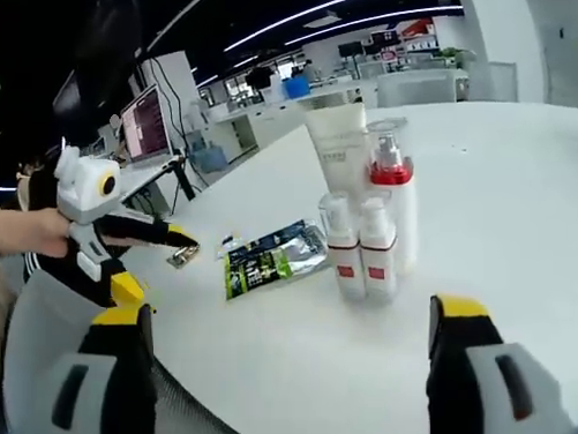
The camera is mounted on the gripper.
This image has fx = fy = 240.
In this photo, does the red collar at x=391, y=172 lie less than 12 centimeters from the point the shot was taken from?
No.
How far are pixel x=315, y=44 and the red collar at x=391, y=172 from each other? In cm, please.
About 572 centimeters.
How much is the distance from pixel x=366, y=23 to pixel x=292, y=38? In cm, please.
About 174 centimeters.
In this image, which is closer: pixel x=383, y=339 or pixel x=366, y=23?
Pixel x=383, y=339.
